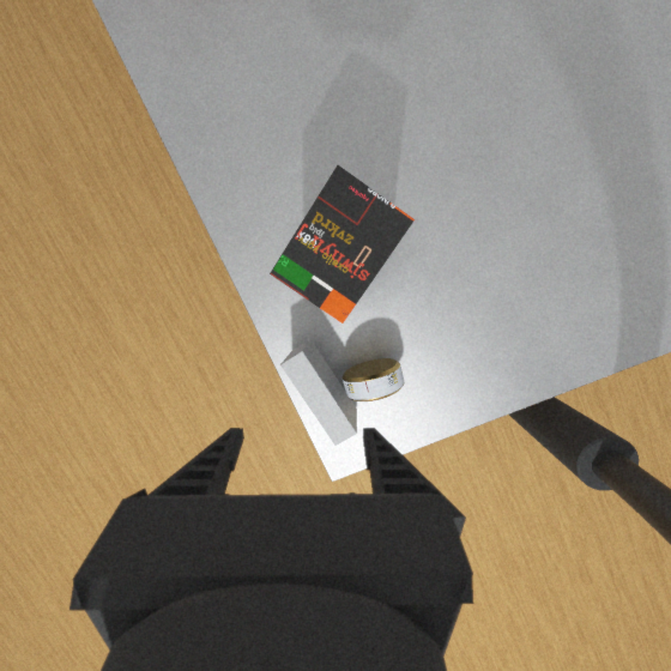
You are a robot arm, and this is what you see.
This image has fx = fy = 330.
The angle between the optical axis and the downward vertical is 11°.
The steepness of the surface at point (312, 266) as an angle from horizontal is 0°.
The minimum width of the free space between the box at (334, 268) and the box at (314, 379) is 8 cm.
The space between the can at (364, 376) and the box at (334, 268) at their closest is 9 cm.
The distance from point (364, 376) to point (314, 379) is 7 cm.
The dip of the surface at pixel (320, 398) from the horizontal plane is 0°.
